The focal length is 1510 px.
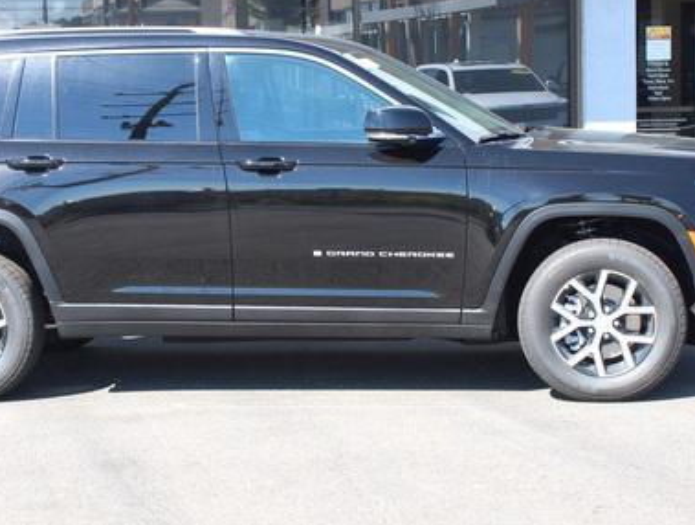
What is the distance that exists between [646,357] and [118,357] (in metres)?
3.21

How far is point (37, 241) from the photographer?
7367mm

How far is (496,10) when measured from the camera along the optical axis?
14.6m

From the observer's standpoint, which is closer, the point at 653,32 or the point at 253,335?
the point at 253,335

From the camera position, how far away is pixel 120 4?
14055 millimetres

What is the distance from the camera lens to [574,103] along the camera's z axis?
48.4 ft

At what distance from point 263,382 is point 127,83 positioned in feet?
5.67

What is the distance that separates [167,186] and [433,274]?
4.47ft

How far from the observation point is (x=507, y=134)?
25.1ft

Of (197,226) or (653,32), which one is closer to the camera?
(197,226)

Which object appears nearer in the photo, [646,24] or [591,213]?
[591,213]

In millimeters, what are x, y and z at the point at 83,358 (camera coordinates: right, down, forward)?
(-1557, 568, 8839)

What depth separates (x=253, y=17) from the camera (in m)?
14.2

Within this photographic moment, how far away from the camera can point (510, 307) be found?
7.54 meters

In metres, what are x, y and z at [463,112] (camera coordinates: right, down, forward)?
(0.59, -0.76, 7.71)

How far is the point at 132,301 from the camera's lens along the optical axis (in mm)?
7414

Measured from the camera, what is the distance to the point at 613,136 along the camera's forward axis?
7.86 m

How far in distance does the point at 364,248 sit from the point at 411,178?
1.34ft

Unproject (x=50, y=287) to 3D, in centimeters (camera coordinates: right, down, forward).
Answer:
(-147, 12, 741)

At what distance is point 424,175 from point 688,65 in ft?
30.4

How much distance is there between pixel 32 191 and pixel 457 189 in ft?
6.82
